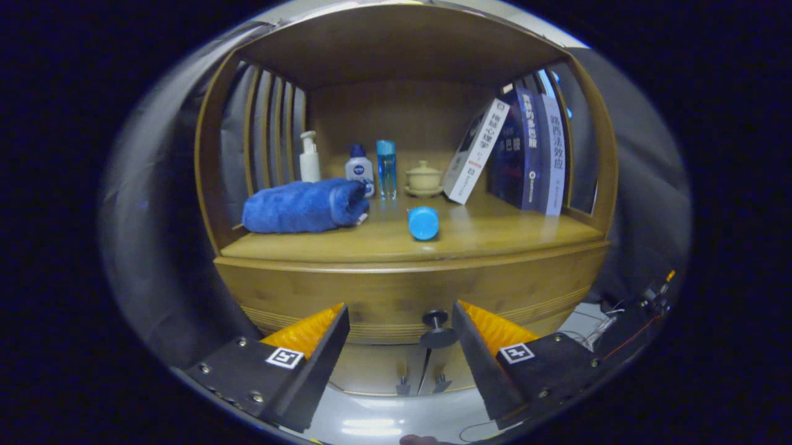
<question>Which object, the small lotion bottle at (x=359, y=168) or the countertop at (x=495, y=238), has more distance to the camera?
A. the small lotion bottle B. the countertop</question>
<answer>A.</answer>
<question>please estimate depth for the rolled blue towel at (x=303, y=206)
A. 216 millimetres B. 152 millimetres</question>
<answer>A.</answer>
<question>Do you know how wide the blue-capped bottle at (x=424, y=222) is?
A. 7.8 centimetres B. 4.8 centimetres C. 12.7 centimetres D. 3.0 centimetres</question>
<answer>D.</answer>
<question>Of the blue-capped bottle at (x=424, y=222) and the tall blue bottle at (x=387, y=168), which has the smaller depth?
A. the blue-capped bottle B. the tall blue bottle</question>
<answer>A.</answer>
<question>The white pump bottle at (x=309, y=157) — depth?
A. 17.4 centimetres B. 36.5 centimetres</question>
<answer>B.</answer>
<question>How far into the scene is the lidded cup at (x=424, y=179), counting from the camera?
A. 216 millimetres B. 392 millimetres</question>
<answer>B.</answer>
